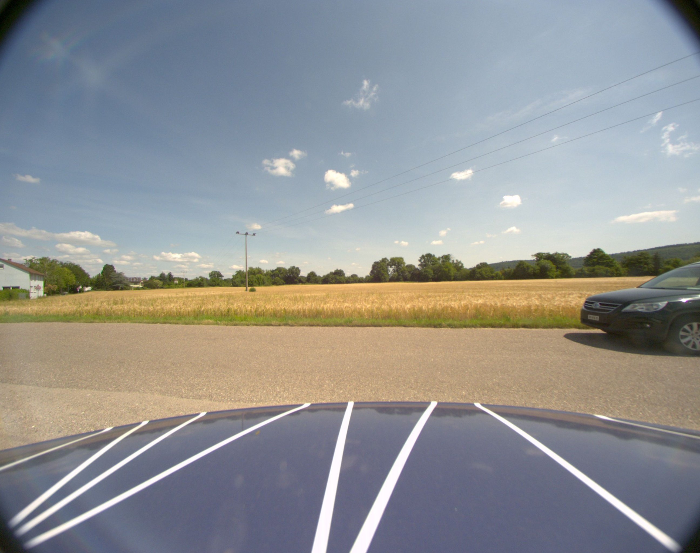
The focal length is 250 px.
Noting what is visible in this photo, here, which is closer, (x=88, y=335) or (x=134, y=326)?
(x=88, y=335)

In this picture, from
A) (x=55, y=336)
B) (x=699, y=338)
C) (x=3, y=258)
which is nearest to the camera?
(x=699, y=338)

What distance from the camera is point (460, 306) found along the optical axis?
368 inches

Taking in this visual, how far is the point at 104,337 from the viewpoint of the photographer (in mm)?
7546

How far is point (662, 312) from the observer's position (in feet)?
15.1

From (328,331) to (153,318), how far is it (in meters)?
9.41

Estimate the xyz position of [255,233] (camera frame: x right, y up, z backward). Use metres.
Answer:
(-20.54, 9.73, -52.49)

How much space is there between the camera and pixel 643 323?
15.6ft

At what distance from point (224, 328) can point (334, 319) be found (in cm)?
390

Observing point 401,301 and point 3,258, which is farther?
point 3,258

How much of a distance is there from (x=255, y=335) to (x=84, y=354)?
3769 mm

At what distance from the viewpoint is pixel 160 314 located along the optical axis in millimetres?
11510

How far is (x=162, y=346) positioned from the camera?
6350 millimetres

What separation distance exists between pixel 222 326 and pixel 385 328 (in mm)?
6169

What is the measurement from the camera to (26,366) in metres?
5.11

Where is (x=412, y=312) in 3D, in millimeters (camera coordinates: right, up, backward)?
(2250, -1220, -9103)

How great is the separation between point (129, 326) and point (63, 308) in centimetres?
907

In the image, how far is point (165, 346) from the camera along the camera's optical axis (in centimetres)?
638

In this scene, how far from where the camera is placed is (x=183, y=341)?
22.3ft

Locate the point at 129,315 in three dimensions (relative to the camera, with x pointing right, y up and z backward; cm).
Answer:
(-1088, -177, -1203)

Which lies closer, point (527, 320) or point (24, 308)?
point (527, 320)

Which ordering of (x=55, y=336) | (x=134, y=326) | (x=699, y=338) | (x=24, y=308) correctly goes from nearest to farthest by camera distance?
(x=699, y=338), (x=55, y=336), (x=134, y=326), (x=24, y=308)

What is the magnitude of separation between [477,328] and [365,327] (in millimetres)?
3234
